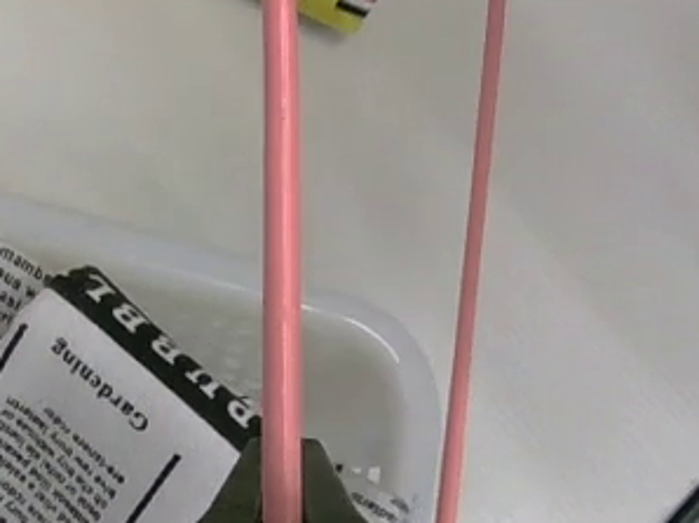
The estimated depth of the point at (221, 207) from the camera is 0.405 m.
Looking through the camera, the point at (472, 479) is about 0.396 m away.
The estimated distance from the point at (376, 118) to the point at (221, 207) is 0.088 m.
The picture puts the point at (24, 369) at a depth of 0.210 m.
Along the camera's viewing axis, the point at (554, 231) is 0.445 m out.
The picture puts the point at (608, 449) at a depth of 0.417 m.
